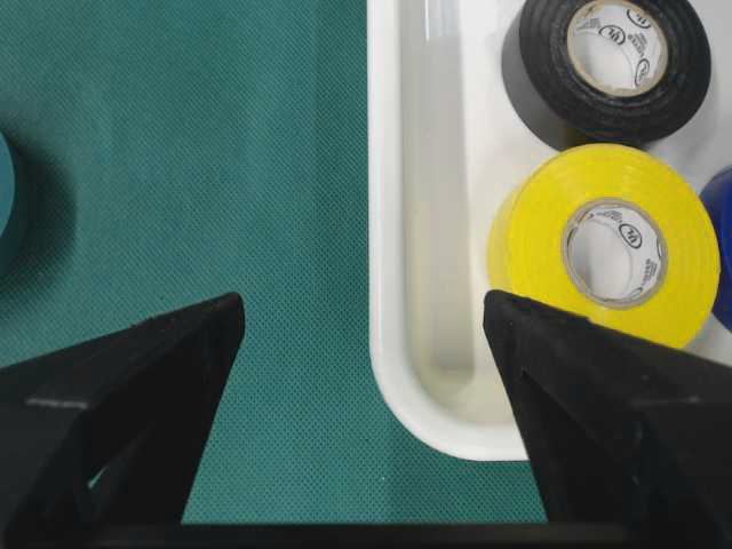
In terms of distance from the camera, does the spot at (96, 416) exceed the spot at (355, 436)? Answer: no
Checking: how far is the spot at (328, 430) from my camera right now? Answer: 9.3 in
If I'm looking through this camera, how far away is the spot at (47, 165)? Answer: 9.4 in
